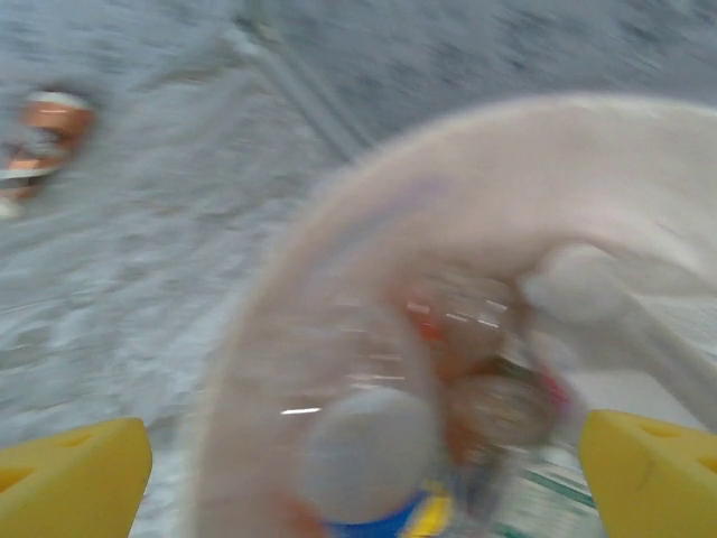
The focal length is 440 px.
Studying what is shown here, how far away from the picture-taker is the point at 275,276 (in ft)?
0.517

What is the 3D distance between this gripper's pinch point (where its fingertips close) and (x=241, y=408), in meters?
0.080

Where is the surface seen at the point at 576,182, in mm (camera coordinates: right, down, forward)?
(100, -40, 201)

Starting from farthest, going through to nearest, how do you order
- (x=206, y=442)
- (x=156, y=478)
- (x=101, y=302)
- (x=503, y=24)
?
1. (x=101, y=302)
2. (x=156, y=478)
3. (x=503, y=24)
4. (x=206, y=442)

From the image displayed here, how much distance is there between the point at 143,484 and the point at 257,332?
0.072m

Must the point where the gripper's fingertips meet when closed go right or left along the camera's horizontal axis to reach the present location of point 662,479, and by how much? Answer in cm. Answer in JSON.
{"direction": "right", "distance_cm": 4.8}

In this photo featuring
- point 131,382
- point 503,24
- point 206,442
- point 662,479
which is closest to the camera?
point 662,479

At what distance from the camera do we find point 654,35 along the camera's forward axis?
0.188 metres

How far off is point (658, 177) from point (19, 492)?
0.223 meters

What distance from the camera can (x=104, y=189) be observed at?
0.526 metres

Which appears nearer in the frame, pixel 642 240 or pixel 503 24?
pixel 642 240

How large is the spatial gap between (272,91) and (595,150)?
1.488ft

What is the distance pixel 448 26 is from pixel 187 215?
0.346 meters

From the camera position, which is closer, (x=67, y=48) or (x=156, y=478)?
(x=156, y=478)

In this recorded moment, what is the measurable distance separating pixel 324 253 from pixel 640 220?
154 mm

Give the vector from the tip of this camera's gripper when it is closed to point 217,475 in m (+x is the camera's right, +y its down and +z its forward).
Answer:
(-0.049, 0.034, 0.053)

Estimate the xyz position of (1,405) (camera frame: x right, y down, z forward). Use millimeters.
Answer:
(-379, 144, 458)

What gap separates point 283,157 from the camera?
0.513 m

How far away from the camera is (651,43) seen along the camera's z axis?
192 millimetres

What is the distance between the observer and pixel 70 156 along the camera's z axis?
0.535 metres

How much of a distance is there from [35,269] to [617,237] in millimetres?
582

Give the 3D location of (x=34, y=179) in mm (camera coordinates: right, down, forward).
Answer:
(-385, -106, 512)

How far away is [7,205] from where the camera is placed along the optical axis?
1.675ft

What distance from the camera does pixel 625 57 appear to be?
0.677 ft

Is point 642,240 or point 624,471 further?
point 642,240

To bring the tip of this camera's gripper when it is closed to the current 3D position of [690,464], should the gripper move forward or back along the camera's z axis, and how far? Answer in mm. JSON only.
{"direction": "back", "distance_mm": 27}

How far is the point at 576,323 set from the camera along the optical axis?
0.267 m
